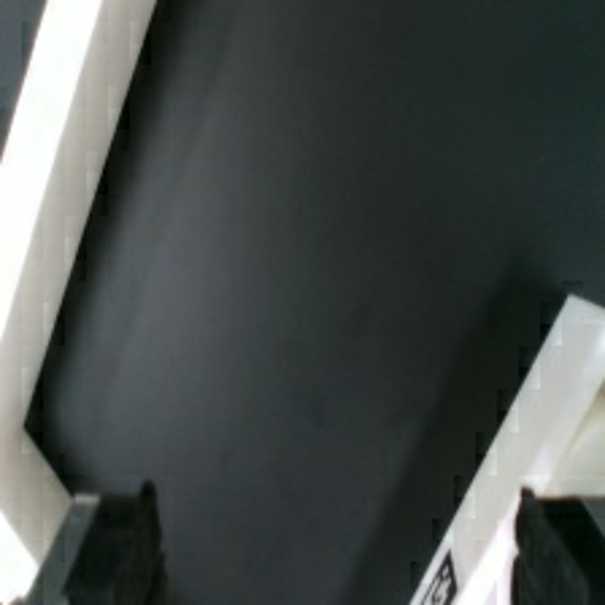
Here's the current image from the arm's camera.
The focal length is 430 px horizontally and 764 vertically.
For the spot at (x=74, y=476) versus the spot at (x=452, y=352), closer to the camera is the spot at (x=452, y=352).
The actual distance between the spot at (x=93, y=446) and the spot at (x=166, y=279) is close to 60 millimetres.
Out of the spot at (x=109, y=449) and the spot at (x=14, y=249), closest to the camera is the spot at (x=14, y=249).
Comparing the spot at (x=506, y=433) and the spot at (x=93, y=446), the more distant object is the spot at (x=93, y=446).
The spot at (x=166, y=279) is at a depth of 194 millimetres.
